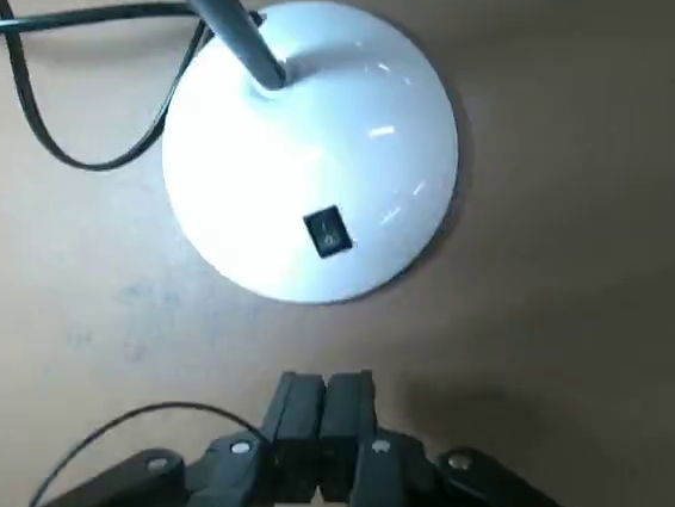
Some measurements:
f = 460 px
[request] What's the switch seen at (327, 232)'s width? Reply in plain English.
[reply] Something like 1.5 cm.
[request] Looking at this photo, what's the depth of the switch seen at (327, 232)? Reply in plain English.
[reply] 19.9 cm from the camera.
